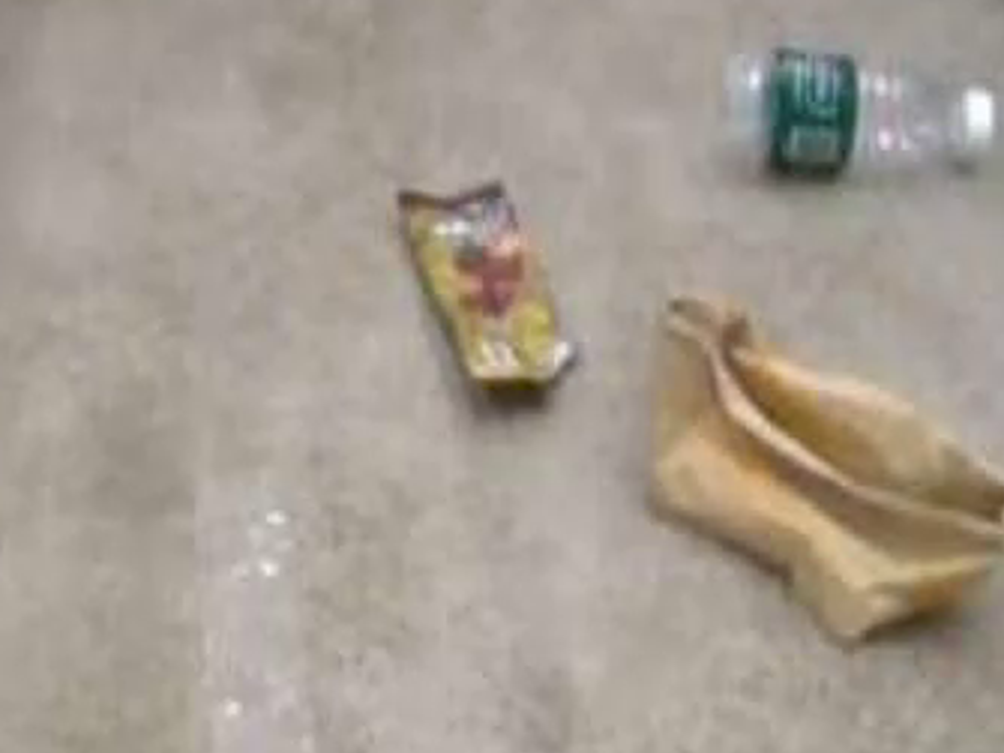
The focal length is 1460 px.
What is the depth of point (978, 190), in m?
0.964
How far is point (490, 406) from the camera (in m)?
0.820
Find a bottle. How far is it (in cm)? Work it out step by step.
Pixel: (822, 118)
Opposite edges: (725, 103), (993, 137)
Size in pixels = sqrt((993 - 725)^2 + (137 - 103)^2) = 270 px
Real size: about 17.6 cm
Distance = focal length * real size / size in pixels = 1460 * 17.6 / 270 = 95.2 cm
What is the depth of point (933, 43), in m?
1.142
